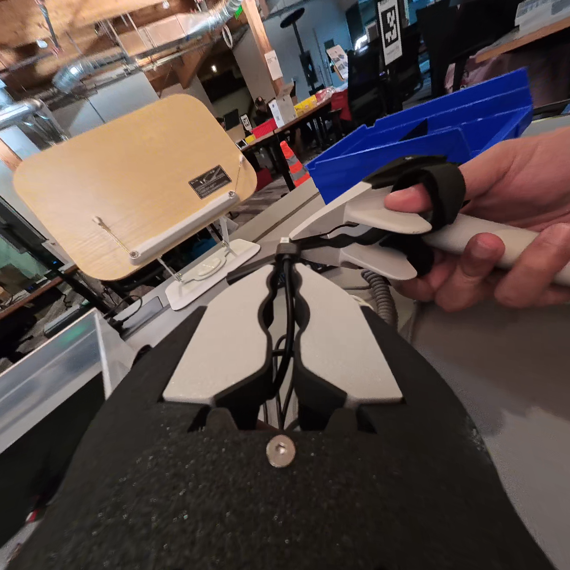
**depth check: the blue bin seen at (432, 148) beyond the surface at (553, 413)?**
yes

**Which of the surface at (428, 385) or the white stand seen at (132, 185) is the shorter distance from the camera? Use a full sentence.**
Out of the surface at (428, 385) and the white stand seen at (132, 185), closest to the camera is the surface at (428, 385).

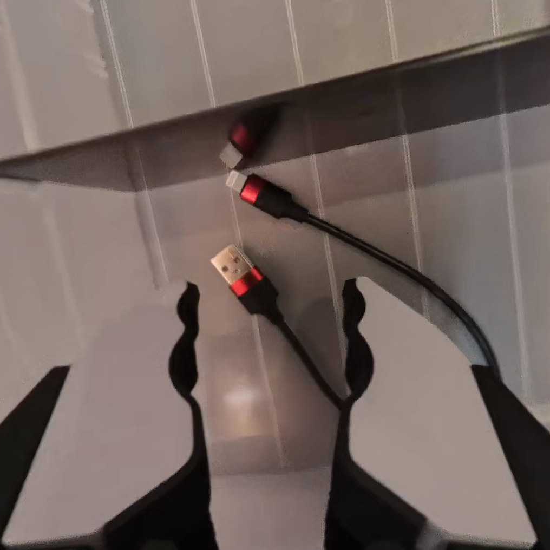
**depth check: the divider seen at (489, 66) beyond the surface at (185, 186)?**
no

**Which of the surface at (140, 209) or the surface at (61, 117) is the shorter distance from the camera? Use a full sentence.**
Out of the surface at (140, 209) and the surface at (61, 117), closest to the camera is the surface at (61, 117).

